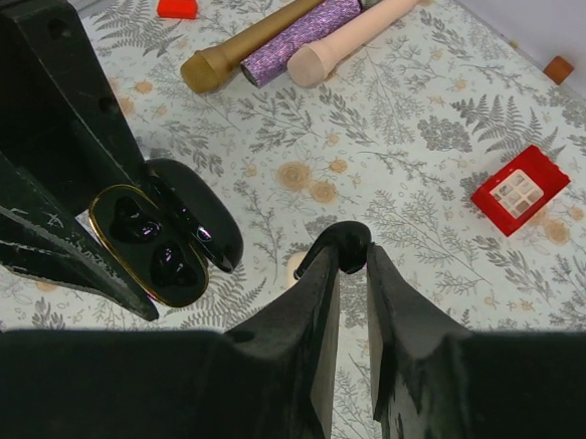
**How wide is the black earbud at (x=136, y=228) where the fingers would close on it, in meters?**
0.017 meters

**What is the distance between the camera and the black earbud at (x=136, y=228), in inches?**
6.4 inches

